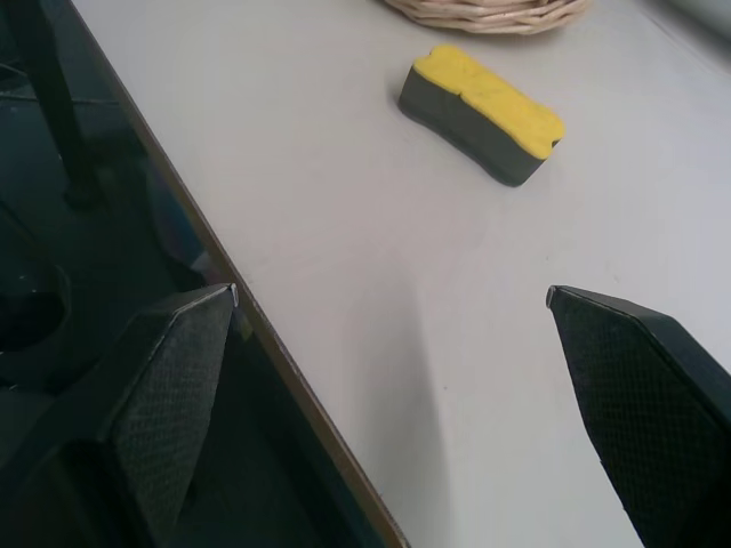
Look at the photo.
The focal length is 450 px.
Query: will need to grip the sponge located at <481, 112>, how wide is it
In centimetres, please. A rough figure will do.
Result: That'd be about 4 centimetres.
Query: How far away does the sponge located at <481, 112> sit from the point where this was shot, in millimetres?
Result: I'd estimate 199 millimetres.
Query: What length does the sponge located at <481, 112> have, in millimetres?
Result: Best guess, 72 millimetres.
